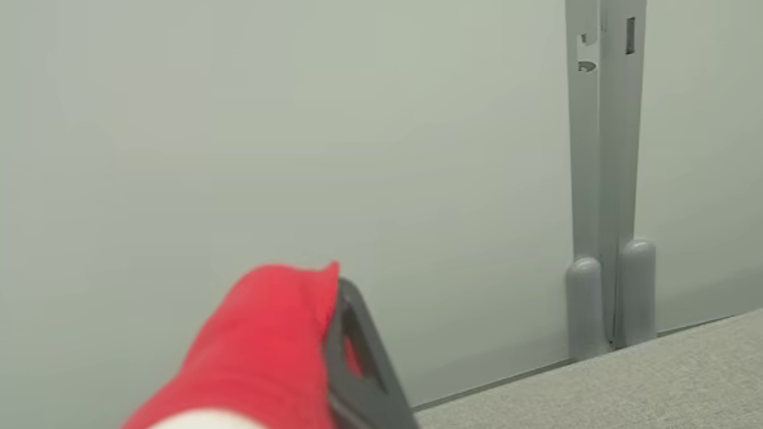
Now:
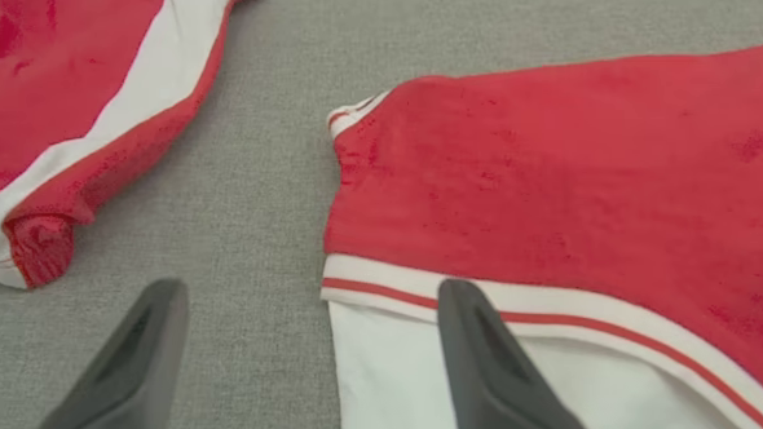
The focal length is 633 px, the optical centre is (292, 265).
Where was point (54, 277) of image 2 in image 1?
out of view
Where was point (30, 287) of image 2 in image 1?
out of view
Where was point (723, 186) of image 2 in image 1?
out of view
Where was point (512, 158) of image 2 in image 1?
out of view
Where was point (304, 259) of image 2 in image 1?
out of view
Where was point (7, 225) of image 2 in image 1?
out of view
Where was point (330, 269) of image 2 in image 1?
out of view
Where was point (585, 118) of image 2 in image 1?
out of view
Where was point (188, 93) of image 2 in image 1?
out of view
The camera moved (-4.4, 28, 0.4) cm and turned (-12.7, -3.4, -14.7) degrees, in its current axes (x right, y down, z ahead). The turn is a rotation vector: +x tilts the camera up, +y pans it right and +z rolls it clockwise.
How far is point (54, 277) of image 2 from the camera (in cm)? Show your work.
Match in image 1: out of view, so can't triangulate
Depth ≈ 25.1 cm
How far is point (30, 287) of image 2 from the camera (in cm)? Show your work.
Match in image 1: out of view, so can't triangulate
Depth ≈ 24.9 cm
